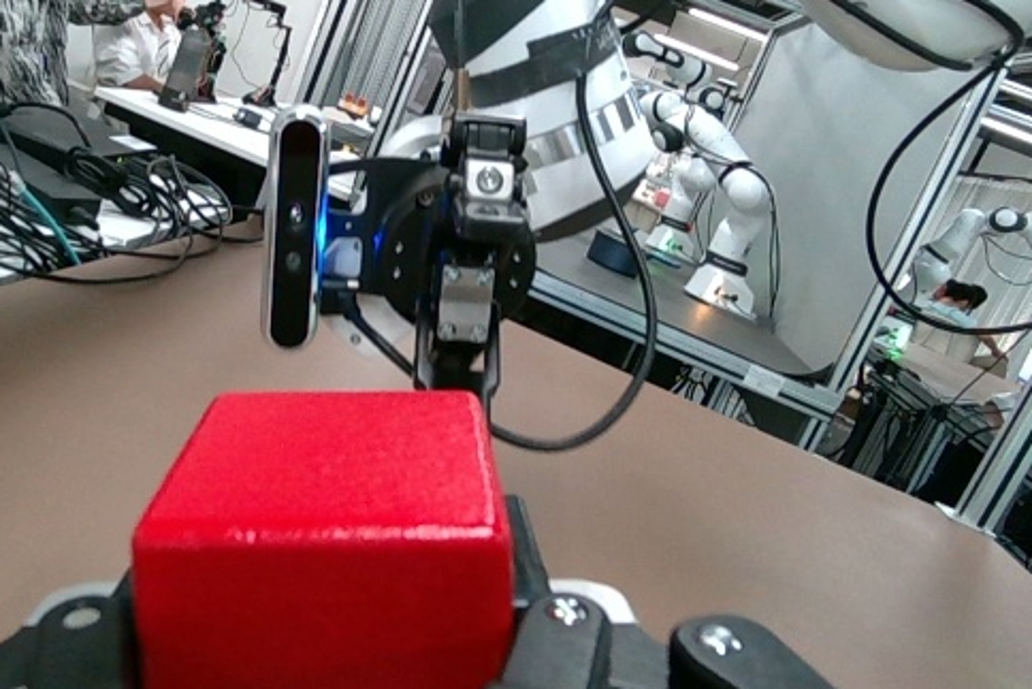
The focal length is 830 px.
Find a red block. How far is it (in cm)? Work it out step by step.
Pixel: (327, 549)
Edges: (133, 561), (510, 561)
Span in pixels = 510 - 133 = 377 px
Real span: about 4.7 cm
Depth = focal length * real span / span in pixels = 830 * 4.7 / 377 = 10.3 cm
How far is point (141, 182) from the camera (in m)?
1.151
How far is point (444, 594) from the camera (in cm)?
10.2
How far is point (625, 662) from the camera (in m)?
0.109
